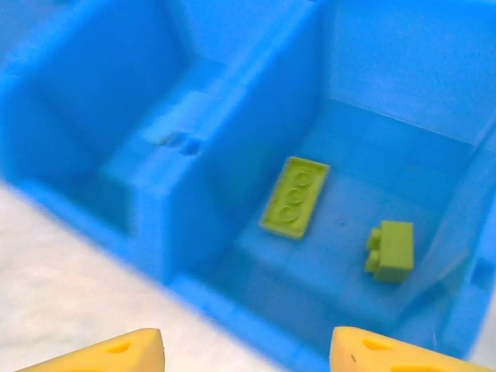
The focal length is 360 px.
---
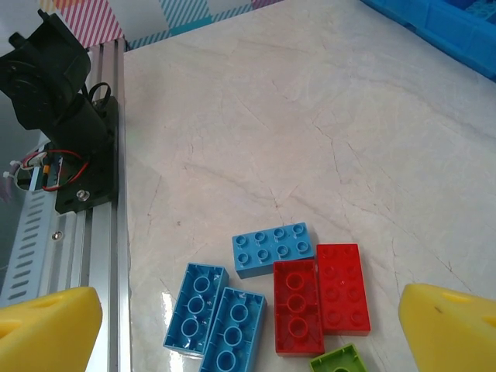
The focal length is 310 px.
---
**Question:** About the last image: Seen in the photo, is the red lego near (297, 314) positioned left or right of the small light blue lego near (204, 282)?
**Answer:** Right.

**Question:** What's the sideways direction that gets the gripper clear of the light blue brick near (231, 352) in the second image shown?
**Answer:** Right.

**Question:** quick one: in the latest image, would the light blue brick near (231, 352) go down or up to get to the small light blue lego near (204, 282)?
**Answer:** Up.

